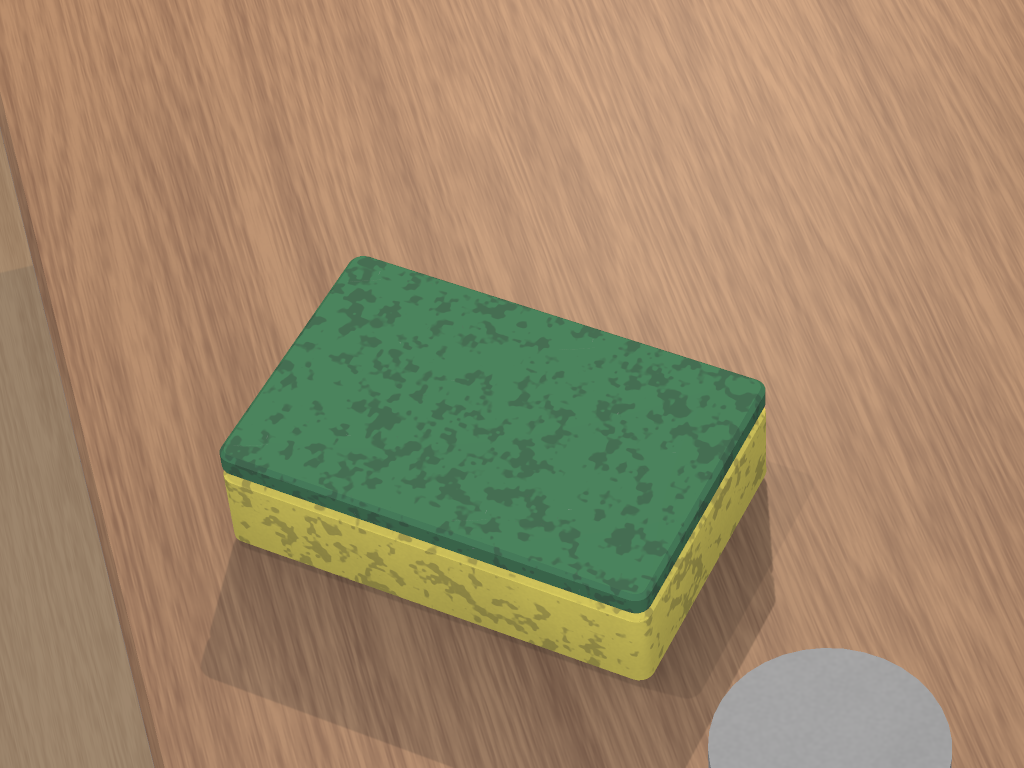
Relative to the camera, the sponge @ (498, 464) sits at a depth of 73 cm.
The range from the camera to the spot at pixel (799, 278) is 80 cm.
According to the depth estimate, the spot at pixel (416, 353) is 75 cm from the camera.
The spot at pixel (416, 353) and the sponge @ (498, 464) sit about 4 cm from each other.
